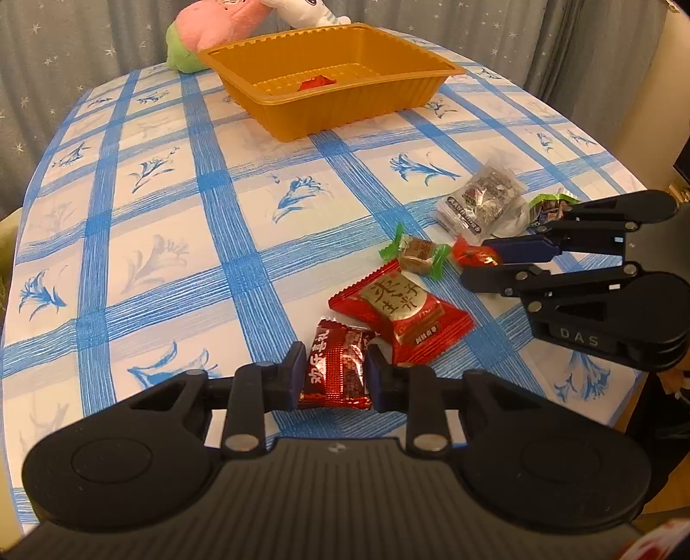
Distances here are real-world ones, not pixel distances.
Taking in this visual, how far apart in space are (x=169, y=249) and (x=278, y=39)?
332 millimetres

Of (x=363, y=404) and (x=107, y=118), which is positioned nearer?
(x=363, y=404)

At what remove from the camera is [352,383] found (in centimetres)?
13.5

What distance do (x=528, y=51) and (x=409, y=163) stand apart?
1197mm

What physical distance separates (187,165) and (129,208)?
0.071 meters

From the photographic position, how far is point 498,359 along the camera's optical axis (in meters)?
0.173

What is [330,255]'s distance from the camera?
21.5cm

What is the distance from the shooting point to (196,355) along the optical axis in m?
0.168

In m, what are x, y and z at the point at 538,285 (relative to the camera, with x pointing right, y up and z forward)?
(0.102, -0.007, 0.140)

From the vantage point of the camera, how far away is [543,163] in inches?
12.25

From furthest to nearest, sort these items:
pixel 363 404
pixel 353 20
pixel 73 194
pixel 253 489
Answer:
pixel 353 20
pixel 73 194
pixel 363 404
pixel 253 489

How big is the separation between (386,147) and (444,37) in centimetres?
90.7

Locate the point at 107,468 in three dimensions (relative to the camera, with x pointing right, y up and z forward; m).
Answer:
(-0.045, -0.039, 0.042)

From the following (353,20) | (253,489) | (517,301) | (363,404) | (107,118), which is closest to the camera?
(253,489)

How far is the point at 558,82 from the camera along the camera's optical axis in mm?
995

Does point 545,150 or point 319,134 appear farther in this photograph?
point 545,150

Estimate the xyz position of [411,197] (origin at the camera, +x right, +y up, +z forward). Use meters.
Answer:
(0.061, 0.061, 0.254)

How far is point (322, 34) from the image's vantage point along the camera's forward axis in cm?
37.4

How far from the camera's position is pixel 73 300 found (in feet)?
0.590

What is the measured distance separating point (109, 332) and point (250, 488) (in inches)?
7.15

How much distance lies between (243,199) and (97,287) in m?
0.135

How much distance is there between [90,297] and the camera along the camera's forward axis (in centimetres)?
18.3

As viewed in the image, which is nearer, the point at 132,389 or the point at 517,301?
the point at 132,389
